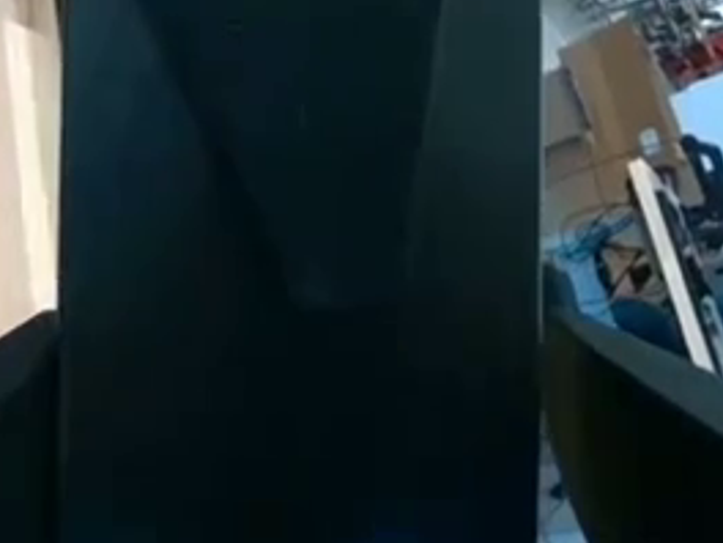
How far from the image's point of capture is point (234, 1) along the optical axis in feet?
0.274

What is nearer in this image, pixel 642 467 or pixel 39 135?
pixel 642 467

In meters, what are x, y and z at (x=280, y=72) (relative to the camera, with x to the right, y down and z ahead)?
(-0.008, -0.020, 0.086)

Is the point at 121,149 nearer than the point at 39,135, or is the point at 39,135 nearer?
the point at 121,149

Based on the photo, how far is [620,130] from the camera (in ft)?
12.080

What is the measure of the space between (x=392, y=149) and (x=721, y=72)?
4.914 metres

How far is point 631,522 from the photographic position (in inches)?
3.67

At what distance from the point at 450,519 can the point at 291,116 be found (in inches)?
1.77

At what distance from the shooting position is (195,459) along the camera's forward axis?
9.1 cm

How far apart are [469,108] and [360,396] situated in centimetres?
3.2

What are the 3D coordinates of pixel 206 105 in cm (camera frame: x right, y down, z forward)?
(-1.6, -1.7, 8.6)

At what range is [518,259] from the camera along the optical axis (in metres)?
0.095

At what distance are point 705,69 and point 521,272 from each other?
4765 millimetres

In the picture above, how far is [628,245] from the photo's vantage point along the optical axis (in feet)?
10.274

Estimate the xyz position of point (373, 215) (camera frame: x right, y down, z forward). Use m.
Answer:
(0.001, -0.006, 0.091)

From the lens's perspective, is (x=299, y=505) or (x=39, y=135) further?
(x=39, y=135)

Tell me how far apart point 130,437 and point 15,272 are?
0.468m

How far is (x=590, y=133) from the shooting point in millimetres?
3712

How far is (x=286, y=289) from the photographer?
9.1 cm

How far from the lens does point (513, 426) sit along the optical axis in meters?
0.097
